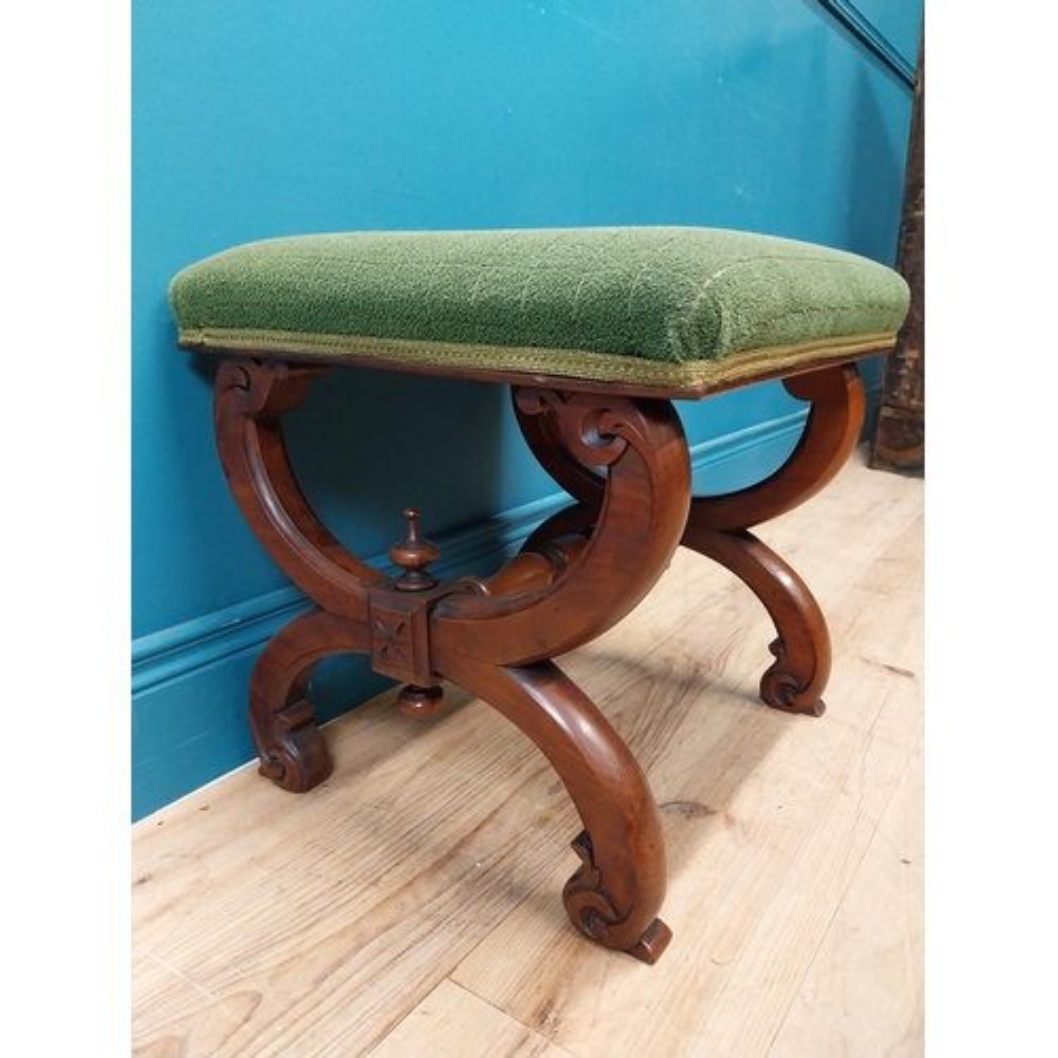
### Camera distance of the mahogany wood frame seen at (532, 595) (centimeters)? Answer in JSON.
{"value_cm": 87.5}

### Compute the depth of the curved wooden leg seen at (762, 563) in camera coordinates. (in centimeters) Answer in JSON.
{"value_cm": 120.2}

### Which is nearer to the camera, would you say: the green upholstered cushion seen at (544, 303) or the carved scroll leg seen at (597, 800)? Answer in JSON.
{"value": "green upholstered cushion"}

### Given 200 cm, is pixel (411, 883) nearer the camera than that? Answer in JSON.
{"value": true}

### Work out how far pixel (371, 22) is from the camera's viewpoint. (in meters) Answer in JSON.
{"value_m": 1.130}

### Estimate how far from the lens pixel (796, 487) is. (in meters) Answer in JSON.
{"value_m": 1.157}

